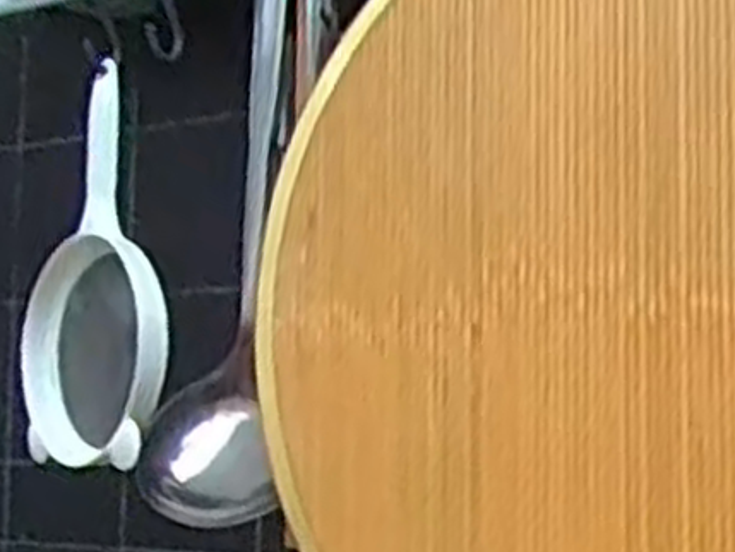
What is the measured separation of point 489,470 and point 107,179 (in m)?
0.27

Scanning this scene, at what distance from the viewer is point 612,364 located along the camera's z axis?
56.9 cm

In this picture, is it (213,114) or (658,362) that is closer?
(658,362)

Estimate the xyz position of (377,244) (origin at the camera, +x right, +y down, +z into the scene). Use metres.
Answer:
(0.005, -0.014, 0.609)

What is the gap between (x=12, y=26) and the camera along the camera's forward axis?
2.947ft

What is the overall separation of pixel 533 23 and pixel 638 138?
0.227ft

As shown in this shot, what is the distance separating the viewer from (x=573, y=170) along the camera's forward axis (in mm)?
583

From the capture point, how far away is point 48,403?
0.74 metres

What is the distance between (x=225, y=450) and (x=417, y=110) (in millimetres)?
187

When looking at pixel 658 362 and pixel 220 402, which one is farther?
pixel 220 402

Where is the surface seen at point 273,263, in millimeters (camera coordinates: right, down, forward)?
(-43, -6, 625)

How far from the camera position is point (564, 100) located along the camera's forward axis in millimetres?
588

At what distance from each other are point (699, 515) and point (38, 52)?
1.892ft

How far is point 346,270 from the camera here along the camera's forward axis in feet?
2.00

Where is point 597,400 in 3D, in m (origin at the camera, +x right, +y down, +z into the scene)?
(0.095, 0.052, 0.569)

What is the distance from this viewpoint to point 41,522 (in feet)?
3.00

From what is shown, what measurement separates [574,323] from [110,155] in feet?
0.94

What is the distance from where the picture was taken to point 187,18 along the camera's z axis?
728 millimetres

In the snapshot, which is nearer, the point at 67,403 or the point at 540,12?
the point at 540,12

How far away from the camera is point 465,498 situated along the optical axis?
0.58 metres

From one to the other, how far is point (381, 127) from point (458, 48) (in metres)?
0.05
